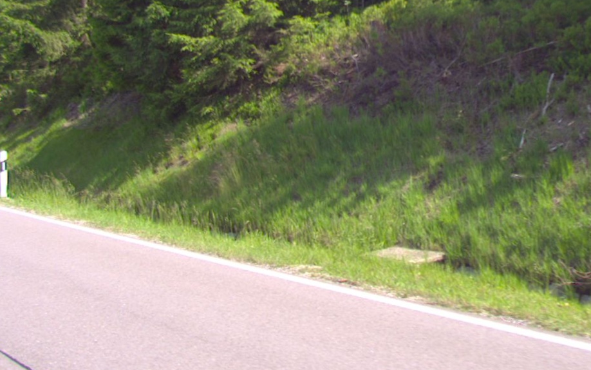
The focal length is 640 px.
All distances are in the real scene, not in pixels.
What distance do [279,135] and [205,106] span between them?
3606 mm

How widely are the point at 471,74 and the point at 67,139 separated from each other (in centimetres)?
1454

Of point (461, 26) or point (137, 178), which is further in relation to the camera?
point (137, 178)

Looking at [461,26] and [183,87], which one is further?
[183,87]

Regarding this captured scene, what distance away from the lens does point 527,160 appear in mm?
8543

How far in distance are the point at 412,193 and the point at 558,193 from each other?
216 centimetres

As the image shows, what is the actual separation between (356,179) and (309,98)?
11.4 feet

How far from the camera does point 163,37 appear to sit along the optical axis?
609 inches

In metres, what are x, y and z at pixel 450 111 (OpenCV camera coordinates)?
(2.60, -1.18, 10.45)

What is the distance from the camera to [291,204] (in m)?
10.8

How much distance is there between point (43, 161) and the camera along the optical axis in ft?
65.5

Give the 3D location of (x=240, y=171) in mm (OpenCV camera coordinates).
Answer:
(-1010, -253, 12452)

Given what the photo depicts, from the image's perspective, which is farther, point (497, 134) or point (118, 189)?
point (118, 189)

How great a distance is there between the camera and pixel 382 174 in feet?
33.2

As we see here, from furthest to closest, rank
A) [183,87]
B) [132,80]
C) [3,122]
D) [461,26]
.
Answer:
1. [3,122]
2. [132,80]
3. [183,87]
4. [461,26]

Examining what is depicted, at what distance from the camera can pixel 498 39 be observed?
33.5 feet

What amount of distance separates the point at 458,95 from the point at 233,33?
646cm

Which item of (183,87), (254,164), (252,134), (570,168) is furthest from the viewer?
(183,87)

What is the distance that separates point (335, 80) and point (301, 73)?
1159 millimetres

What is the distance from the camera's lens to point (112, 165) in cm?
1653

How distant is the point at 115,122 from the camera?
777 inches

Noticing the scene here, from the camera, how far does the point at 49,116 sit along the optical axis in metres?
25.3

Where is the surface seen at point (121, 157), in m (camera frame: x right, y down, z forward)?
(-4.24, -0.69, 16.58)
